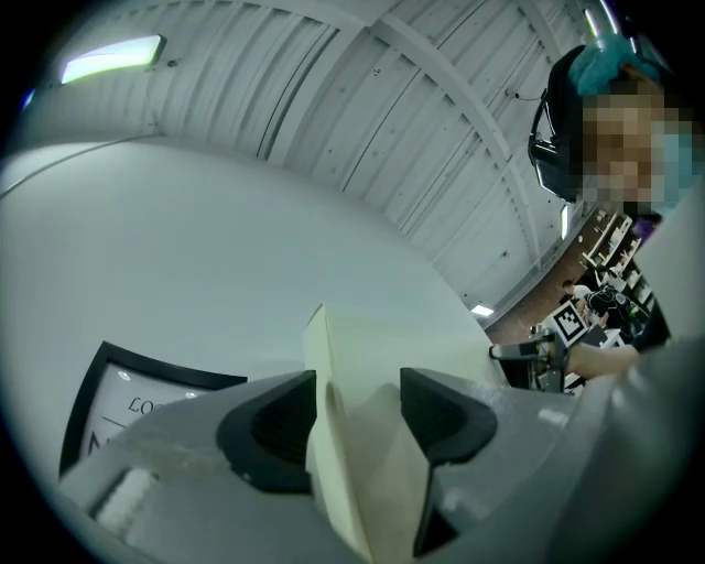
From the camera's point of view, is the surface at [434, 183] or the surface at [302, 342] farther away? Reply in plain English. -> Out of the surface at [302, 342] and the surface at [434, 183], the one further from the camera is the surface at [434, 183].
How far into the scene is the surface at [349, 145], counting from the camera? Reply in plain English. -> From the lens, the surface at [349, 145] is about 1049 mm away.
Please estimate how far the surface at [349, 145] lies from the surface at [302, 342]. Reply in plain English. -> The straight-line distance between the surface at [349, 145] and the surface at [302, 342] is 1433 mm.
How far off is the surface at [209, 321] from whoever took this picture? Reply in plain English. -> By my estimate, the surface at [209, 321] is 158 mm from the camera.
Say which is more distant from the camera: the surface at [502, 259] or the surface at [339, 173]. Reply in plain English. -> Of the surface at [502, 259] and the surface at [339, 173], the one with the larger depth is the surface at [502, 259].
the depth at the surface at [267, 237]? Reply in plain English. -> Seen from the camera, the surface at [267, 237] lies at a depth of 332 mm.
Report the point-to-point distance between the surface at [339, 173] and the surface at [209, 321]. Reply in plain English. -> Taking depth into account, the surface at [339, 173] and the surface at [209, 321] are 1407 mm apart.
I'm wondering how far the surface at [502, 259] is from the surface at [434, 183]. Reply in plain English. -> The straight-line distance between the surface at [434, 183] and the surface at [502, 259] is 2452 mm.
